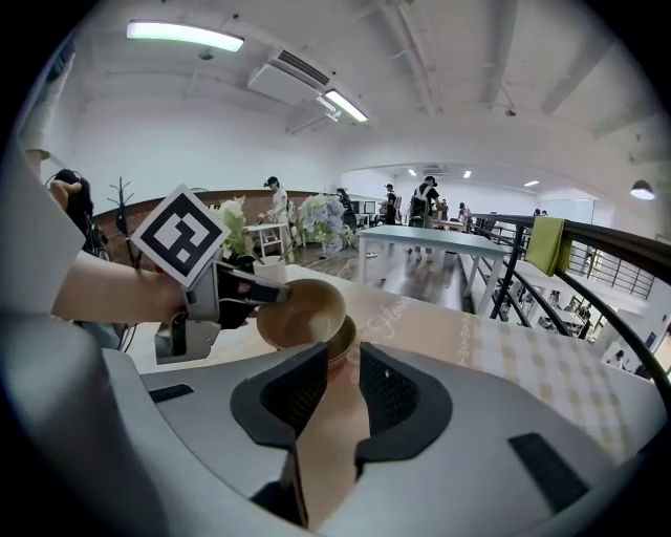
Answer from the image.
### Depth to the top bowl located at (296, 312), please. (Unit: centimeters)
23.1 centimeters

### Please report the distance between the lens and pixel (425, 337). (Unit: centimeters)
25.4 centimeters

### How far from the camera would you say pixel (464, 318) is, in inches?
11.3 inches

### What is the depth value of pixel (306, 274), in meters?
0.525 meters

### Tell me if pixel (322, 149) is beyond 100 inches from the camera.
yes

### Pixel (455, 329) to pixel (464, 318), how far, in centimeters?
5.4 centimeters

